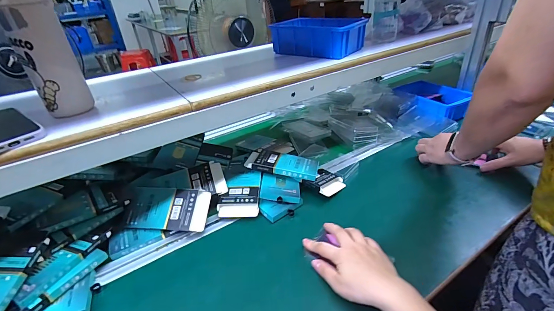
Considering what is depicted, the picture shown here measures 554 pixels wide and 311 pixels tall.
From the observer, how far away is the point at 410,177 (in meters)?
0.641

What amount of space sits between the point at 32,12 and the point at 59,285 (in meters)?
0.379

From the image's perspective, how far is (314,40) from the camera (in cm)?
62.7

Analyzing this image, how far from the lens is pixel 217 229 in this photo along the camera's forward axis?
53.9 cm

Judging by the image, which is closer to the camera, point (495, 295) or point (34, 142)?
point (34, 142)

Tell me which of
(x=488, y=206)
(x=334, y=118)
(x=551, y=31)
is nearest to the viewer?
(x=551, y=31)

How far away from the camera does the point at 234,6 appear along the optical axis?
51.11 inches

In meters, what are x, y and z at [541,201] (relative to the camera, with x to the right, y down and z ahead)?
(0.367, 0.064, 0.401)

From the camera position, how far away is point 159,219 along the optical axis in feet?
1.709

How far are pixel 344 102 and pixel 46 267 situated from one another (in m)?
0.781

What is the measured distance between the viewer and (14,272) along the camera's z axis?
1.338 ft

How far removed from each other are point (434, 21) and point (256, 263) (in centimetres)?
78.8

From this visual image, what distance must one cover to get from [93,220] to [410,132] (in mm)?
767

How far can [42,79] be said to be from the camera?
0.400 metres

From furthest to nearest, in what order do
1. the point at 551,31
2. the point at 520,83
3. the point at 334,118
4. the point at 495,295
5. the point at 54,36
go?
the point at 334,118
the point at 495,295
the point at 54,36
the point at 520,83
the point at 551,31

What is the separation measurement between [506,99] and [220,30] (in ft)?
3.680

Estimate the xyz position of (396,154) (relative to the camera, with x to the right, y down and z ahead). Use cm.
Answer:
(29.6, -0.3, 71.5)

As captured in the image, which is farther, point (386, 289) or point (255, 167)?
point (255, 167)

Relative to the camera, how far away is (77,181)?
0.550 m

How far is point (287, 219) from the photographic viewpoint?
0.541 meters

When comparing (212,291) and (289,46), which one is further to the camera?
(289,46)

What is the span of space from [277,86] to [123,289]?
1.368ft

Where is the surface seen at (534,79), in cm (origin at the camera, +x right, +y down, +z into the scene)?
(29.8, -8.8, 33.5)
